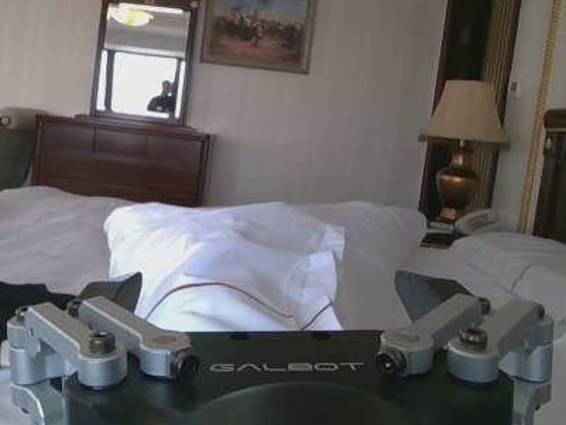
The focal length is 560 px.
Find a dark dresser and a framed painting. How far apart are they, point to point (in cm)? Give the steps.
Dark dresser: pixel (88, 156), depth ≈ 360.9 cm
Framed painting: pixel (257, 24), depth ≈ 399.2 cm
Offset in the image plane ≈ 145.5 cm
Depth offset = 399.2 - 360.9 = 38.3 cm
Distance = sqrt(offset in the image plane^2 + depth offset^2) = sqrt(145.5^2 + 38.3^2) = 150.5 cm
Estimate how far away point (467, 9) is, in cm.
369.9
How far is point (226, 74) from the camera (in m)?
4.03
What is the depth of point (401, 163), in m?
4.03
